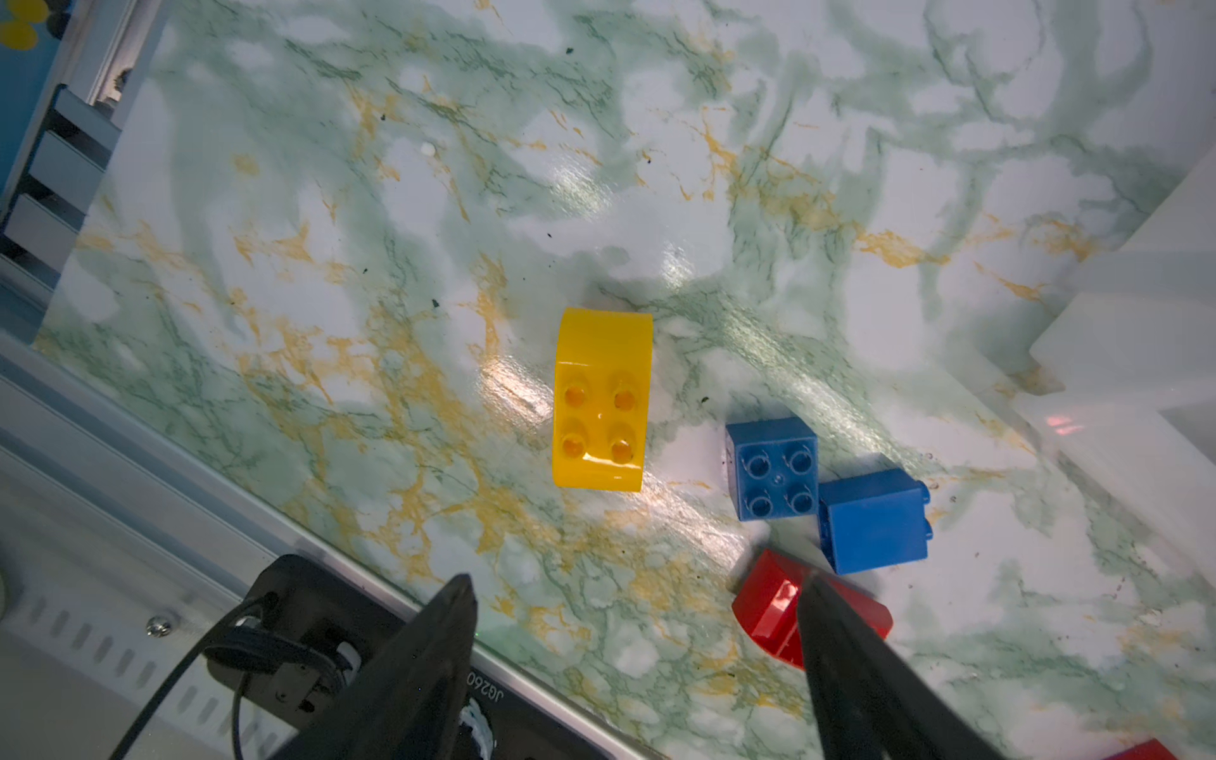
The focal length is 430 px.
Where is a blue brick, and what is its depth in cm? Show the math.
Pixel: (770, 447)
Edge pixels: (728, 471), (817, 466)
Size in the image = √((817 - 728)² + (471 - 466)²) = 89 px
Real size ≈ 3.3 cm
Depth = focal length · real size / size in the image = 430 · 3.3 / 89 = 15.9 cm
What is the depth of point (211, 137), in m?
0.16
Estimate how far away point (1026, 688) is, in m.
0.21
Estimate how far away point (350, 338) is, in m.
0.18
